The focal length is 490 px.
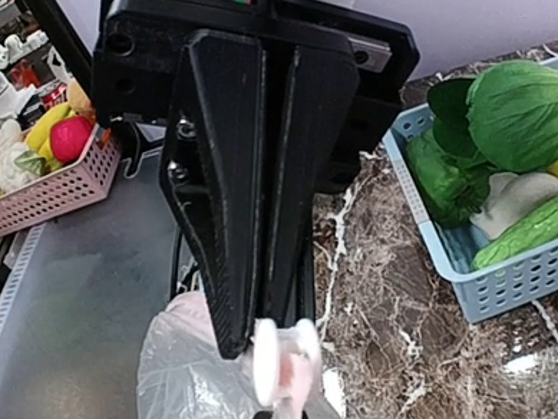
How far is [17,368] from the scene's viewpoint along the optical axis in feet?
1.80

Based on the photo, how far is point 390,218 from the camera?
0.50m

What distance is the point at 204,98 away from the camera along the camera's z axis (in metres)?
0.12

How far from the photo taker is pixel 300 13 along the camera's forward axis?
0.456 ft

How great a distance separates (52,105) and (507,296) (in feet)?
2.62

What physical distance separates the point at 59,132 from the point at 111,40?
0.65m

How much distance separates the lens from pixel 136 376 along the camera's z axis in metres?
0.48

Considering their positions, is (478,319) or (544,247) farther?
(478,319)

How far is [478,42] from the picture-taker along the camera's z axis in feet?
2.09

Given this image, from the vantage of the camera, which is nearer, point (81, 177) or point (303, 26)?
point (303, 26)

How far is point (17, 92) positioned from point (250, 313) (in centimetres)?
131.0

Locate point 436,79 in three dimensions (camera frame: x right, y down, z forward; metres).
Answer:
(0.215, -0.175, 0.630)

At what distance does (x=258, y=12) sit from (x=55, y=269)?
63.5cm

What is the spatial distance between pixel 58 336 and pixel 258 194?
54.7 centimetres

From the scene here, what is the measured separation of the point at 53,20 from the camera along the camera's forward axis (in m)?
0.62

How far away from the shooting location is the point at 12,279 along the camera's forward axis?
689 mm

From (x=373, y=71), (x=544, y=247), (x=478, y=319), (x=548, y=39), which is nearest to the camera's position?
(x=373, y=71)

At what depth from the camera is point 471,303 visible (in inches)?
13.97

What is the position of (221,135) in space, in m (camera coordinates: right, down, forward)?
(-0.014, -0.018, 0.116)

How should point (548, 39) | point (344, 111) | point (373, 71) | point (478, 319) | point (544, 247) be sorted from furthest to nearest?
1. point (548, 39)
2. point (478, 319)
3. point (544, 247)
4. point (373, 71)
5. point (344, 111)

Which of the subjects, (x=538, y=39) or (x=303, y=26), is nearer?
(x=303, y=26)

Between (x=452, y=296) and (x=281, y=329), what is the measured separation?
13.47 inches

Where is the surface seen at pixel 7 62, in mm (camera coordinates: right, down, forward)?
(-678, -358, 1061)
